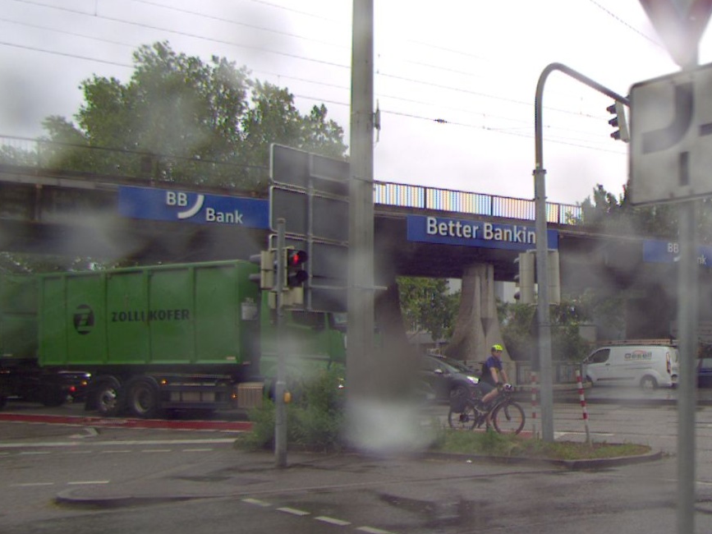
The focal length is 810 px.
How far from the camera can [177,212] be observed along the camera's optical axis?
26.3 meters

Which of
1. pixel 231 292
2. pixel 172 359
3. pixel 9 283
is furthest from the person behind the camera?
pixel 9 283

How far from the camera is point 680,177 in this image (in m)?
2.49

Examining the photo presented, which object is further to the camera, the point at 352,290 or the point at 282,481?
the point at 352,290

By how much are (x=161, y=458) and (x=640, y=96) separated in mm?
11255

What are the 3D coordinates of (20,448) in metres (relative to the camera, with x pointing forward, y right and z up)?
(14.40, -5.58, -2.98)

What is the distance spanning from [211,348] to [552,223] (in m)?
16.4

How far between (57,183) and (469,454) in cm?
1839

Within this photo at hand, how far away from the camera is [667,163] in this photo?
2590 mm

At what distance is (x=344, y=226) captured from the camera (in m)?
14.3

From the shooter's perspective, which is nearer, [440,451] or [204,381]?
[440,451]

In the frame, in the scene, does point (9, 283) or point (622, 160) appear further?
point (9, 283)

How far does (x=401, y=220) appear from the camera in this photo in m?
30.7

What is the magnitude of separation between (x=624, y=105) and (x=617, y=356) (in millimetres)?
33017

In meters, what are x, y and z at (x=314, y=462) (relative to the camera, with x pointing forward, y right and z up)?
(13.53, -0.66, -3.15)

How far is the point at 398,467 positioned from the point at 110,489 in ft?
11.5

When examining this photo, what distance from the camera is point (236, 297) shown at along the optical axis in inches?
802

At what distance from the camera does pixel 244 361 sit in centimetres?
2092

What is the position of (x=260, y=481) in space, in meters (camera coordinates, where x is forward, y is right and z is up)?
(9.62, -1.11, -2.43)

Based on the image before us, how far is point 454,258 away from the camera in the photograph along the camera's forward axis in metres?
35.6

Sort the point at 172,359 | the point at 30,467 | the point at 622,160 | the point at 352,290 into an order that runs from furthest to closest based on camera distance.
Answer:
the point at 172,359
the point at 352,290
the point at 30,467
the point at 622,160

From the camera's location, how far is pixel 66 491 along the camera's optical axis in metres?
9.08

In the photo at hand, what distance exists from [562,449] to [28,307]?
1907 cm
